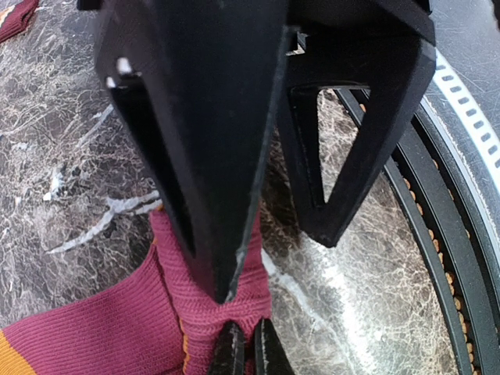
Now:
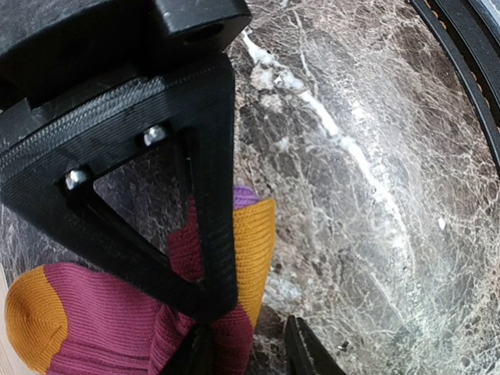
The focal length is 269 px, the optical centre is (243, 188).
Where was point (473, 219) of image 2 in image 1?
[408, 323]
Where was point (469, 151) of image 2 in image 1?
[403, 265]
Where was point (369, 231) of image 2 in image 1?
[311, 356]
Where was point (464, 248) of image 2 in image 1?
[400, 349]
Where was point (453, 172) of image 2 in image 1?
[387, 288]
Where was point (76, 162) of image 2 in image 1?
moved
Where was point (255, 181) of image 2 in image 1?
hidden
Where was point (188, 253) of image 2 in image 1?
moved
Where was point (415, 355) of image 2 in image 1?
out of view
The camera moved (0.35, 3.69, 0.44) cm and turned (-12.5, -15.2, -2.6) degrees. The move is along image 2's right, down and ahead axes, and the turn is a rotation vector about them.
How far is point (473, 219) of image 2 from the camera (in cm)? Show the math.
Same point in image 1: (408, 323)
Lens distortion: too large to triangulate
Depth ≈ 8.9 cm
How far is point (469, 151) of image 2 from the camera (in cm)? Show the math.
Same point in image 1: (403, 265)
Lens distortion: too large to triangulate
Depth ≈ 9.2 cm
